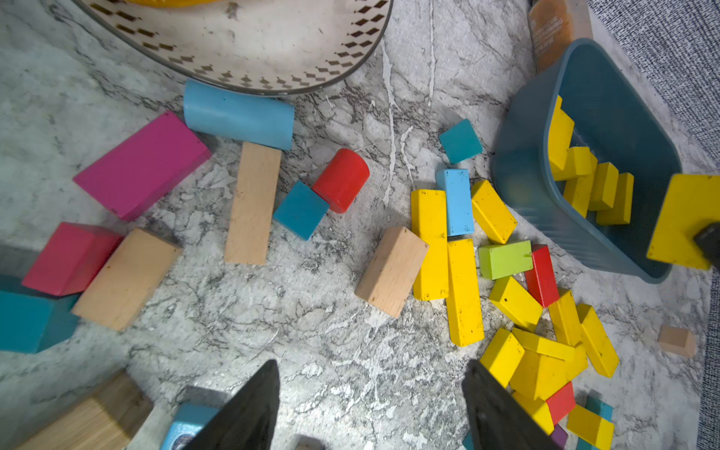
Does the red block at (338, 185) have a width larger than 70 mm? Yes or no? No.
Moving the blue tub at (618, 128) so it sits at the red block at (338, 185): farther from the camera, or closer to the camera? Closer.
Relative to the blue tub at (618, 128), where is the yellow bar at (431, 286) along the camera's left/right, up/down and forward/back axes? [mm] Left 246 mm, down 159 mm, back 86 mm.
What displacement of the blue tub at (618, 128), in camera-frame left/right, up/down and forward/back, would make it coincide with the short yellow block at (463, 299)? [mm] Left 214 mm, down 172 mm, back 74 mm.
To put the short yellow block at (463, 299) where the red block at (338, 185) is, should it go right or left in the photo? Left.
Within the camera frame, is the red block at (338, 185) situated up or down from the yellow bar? Up.
